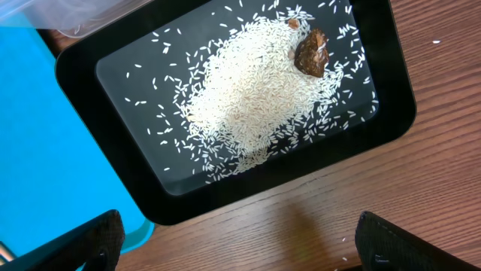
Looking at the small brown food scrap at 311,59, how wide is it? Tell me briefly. To grasp the small brown food scrap at 311,59, the gripper must open about 0.028 m.
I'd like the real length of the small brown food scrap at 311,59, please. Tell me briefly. A ruler laid along the small brown food scrap at 311,59 would read about 0.040 m.
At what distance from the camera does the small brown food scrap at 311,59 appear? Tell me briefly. The small brown food scrap at 311,59 is at a depth of 0.202 m.
